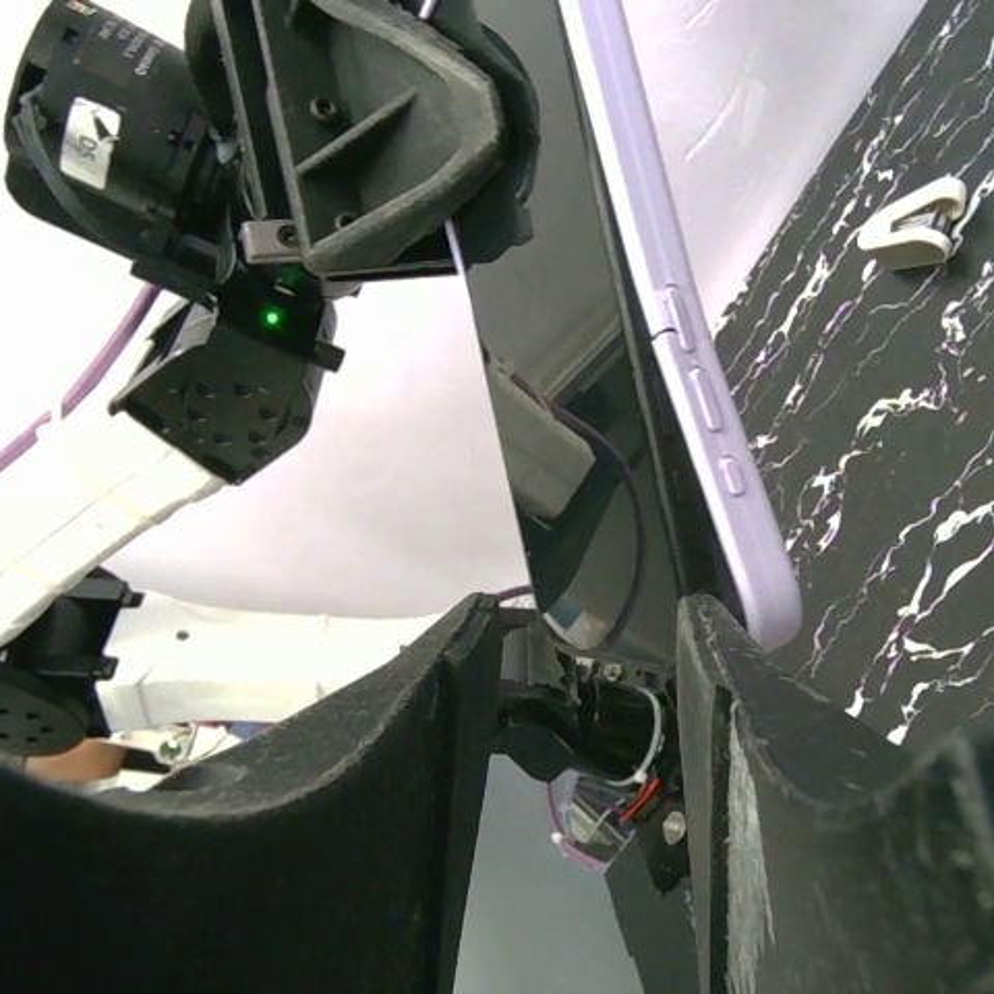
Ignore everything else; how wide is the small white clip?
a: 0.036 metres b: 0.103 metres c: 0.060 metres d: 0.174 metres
c
